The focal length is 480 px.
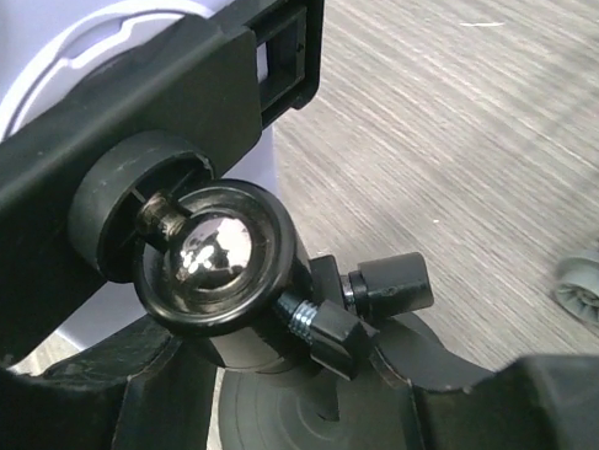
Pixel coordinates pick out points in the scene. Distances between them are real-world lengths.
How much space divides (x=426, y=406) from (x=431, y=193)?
0.228 m

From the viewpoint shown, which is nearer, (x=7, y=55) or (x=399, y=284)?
(x=7, y=55)

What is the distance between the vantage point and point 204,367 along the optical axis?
11.2 cm

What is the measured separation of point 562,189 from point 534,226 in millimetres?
27

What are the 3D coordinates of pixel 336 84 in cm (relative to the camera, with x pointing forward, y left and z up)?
(31.3, -2.4, 9.1)

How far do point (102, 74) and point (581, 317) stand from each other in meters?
0.220

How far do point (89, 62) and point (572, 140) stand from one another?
0.862 feet

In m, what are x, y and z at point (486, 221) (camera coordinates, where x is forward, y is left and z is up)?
(0.253, -0.097, 0.002)

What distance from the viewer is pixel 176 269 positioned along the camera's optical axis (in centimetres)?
7.5

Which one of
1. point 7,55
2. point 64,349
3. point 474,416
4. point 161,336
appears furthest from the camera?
point 64,349

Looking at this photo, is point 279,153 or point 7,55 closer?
point 7,55

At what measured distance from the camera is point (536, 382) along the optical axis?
0.113 feet

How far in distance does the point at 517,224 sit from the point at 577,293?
0.157 ft

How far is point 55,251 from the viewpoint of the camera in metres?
0.076

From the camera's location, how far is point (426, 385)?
66mm

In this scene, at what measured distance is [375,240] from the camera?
0.260m

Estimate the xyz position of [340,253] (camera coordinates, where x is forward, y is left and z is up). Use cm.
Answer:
(26.0, -2.1, -1.6)

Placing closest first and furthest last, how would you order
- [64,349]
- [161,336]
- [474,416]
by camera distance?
[474,416] < [161,336] < [64,349]

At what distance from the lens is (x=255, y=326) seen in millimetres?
76

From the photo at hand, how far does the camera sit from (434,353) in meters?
0.085

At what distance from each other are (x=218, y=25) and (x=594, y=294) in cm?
19.4

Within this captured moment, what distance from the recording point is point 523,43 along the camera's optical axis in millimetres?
301
